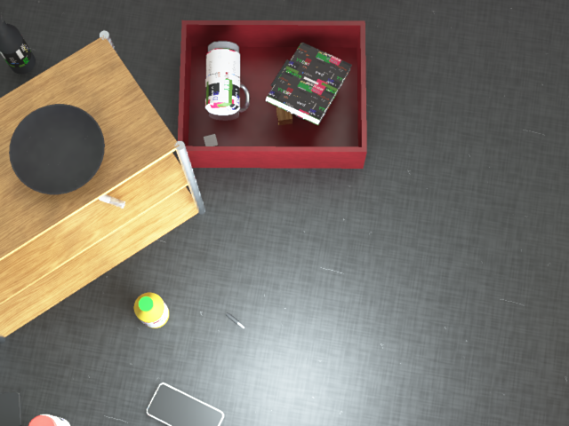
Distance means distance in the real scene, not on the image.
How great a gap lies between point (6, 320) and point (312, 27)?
915 mm

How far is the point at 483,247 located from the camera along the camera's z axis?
7.221ft

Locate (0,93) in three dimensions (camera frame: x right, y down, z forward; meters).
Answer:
(-0.645, -0.271, 2.297)

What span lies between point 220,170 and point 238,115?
12.9 cm

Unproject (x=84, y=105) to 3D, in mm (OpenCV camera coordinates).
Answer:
(-358, -193, 1806)

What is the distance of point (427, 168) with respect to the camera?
2.247 meters

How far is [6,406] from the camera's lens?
2113 mm

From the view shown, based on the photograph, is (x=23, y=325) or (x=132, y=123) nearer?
(x=132, y=123)

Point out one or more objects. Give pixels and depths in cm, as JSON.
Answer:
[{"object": "bowl", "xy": [57, 149], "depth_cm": 178.1}, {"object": "bottle", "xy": [151, 310], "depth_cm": 204.5}]

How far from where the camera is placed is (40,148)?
1782 mm

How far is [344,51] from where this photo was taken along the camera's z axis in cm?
231.5

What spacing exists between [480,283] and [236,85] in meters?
0.674

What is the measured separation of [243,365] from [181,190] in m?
0.407

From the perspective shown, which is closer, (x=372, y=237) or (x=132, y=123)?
(x=132, y=123)

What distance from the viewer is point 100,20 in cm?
234.0

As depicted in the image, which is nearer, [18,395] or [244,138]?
[18,395]

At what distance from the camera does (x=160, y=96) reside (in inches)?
90.27

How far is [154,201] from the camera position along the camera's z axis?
1.992 m
